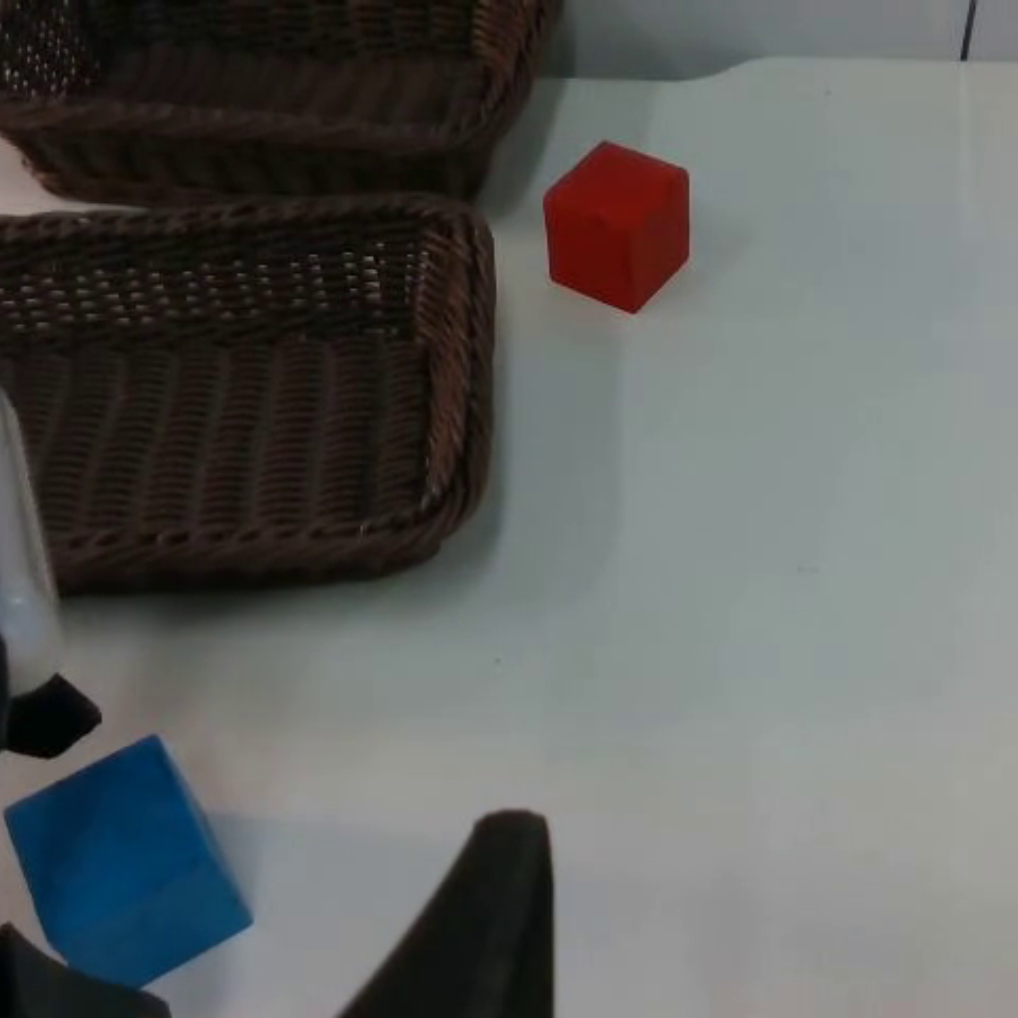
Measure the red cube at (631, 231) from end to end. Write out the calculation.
True size ≈ 7.4 cm
Edges: (543, 196), (687, 253)
Size in pixels = √((687 − 543)² + (253 − 196)²) = 155 px
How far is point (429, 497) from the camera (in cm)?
44.7
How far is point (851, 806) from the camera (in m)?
0.426
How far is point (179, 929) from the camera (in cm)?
38.9
